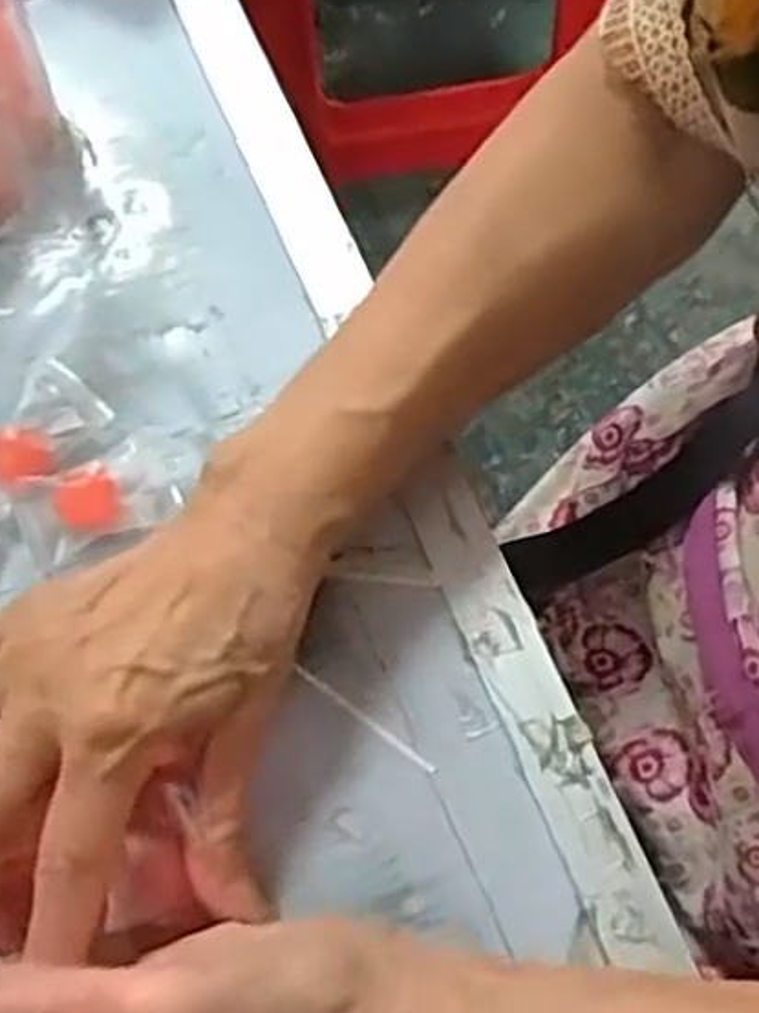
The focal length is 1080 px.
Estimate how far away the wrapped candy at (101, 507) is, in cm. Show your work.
Endpoints: (25, 541), (191, 470)
Real span: about 6.2 cm
Span in pixels = sqrt((191 - 25)^2 + (541 - 470)^2) = 181 px
Distance = focal length * real span / span in pixels = 1080 * 6.2 / 181 = 37.0 cm
